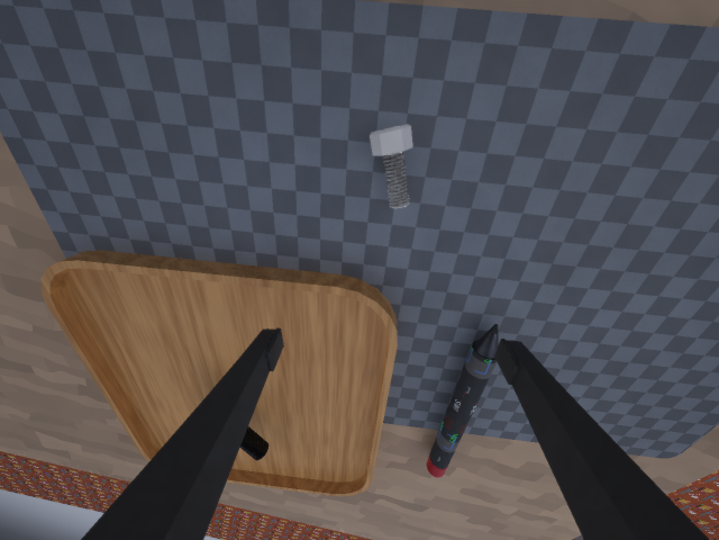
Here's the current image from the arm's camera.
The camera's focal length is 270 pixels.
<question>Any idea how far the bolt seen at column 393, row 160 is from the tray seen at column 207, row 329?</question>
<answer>13.3 cm</answer>
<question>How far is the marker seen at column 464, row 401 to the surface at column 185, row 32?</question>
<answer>19.9 cm</answer>
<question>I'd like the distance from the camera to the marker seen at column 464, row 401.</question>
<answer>14.7 cm</answer>
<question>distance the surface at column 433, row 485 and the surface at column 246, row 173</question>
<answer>27.1 cm</answer>
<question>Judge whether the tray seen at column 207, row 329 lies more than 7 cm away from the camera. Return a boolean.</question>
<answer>true</answer>
